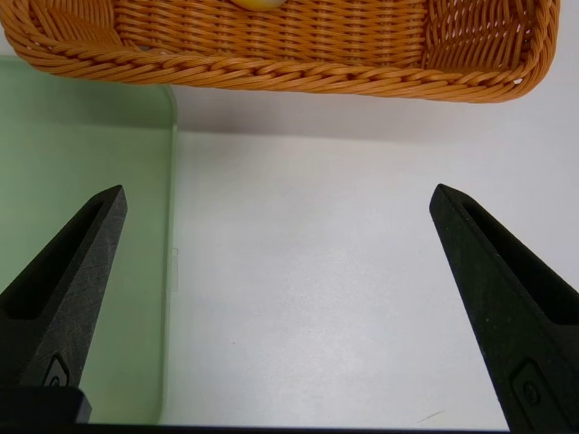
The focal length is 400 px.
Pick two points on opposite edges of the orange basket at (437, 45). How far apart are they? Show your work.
Actual span ≈ 28.3 cm
Opposite edges: (12, 46), (555, 46)
Span in the image = 555 - 12 = 543 px
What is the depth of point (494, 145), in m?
0.309
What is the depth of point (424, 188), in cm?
30.4
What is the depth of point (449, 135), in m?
0.306
